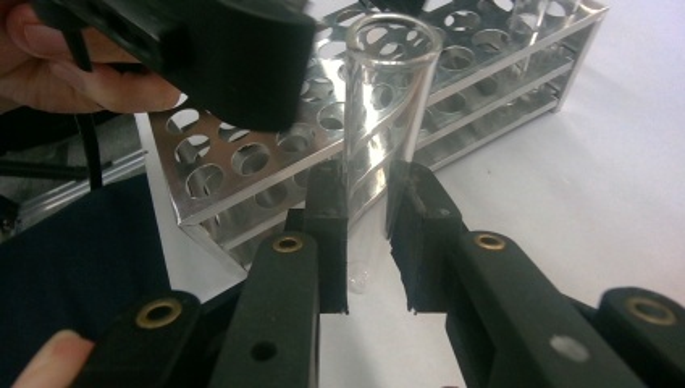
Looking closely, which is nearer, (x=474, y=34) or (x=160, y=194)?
(x=474, y=34)

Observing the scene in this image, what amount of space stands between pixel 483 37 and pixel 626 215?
0.127m

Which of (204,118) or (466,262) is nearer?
(466,262)

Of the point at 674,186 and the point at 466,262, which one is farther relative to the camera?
the point at 674,186

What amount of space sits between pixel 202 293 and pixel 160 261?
0.102 meters

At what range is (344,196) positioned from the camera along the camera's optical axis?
3.40 inches

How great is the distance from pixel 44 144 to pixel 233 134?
1473 mm

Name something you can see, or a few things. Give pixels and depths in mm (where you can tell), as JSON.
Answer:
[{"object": "metal rack", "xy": [453, 89], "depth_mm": 174}, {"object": "clear glass test tube", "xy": [388, 97]}]

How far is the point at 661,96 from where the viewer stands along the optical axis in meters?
0.235

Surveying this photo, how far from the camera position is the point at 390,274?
0.652 ft

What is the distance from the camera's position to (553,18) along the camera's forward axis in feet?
0.610

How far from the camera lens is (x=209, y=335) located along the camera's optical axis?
65 millimetres

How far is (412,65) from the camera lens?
63 mm

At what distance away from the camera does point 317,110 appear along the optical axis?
176 millimetres

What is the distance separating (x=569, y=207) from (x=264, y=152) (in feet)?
0.577

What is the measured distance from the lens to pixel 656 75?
0.246 metres

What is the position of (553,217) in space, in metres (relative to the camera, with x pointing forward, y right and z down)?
(0.201, 0.123, 0.013)

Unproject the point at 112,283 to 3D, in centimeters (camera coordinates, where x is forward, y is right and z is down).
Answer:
(27.8, -18.3, 7.1)
